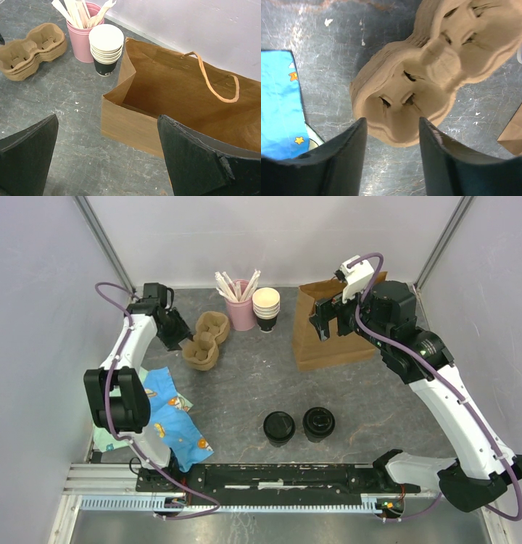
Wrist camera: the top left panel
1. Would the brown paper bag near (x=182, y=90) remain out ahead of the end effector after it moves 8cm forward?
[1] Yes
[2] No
[1] Yes
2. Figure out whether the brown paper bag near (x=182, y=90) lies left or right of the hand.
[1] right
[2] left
[1] right
